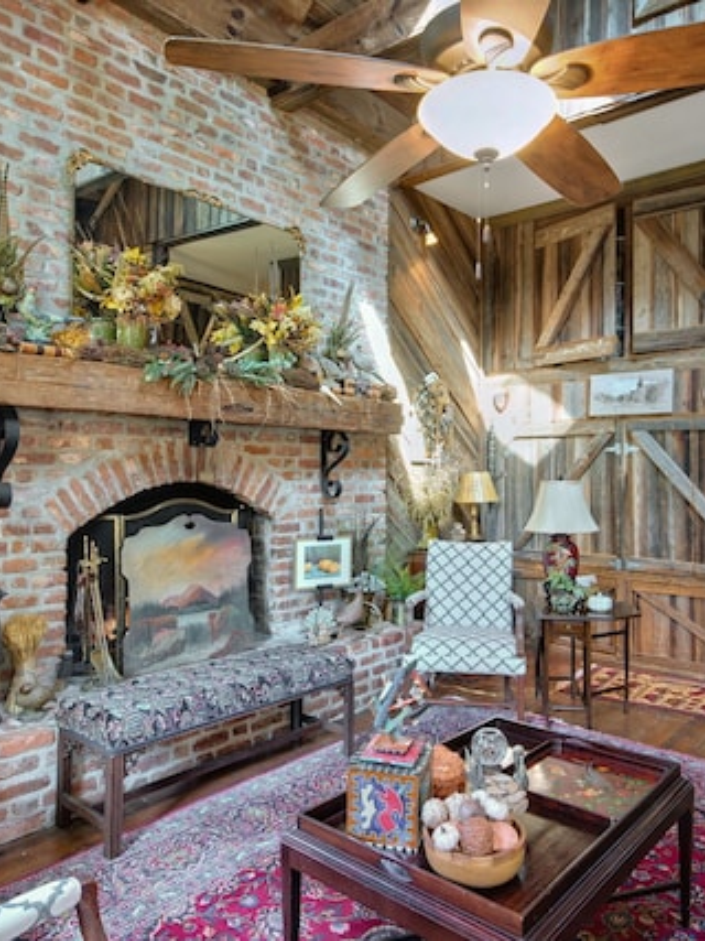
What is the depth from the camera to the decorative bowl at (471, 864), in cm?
151.8
